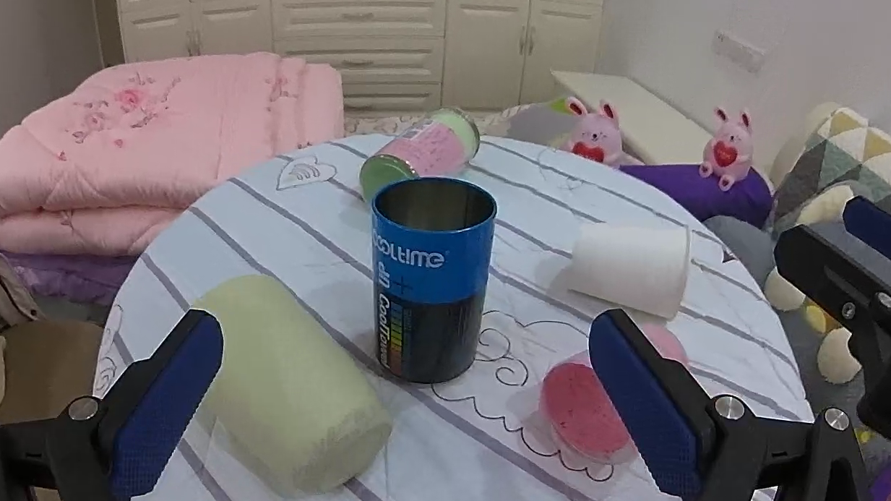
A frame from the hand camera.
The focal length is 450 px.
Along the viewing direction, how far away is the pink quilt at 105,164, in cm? Around 76.2 cm.
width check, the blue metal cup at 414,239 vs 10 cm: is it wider No.
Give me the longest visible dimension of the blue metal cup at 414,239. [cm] I'd guess 12.0 cm.
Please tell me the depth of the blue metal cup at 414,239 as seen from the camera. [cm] It's roughly 20.7 cm from the lens.
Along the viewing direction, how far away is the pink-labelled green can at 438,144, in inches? The depth is 15.8 in.
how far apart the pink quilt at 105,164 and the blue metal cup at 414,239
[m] Estimated: 0.829 m.
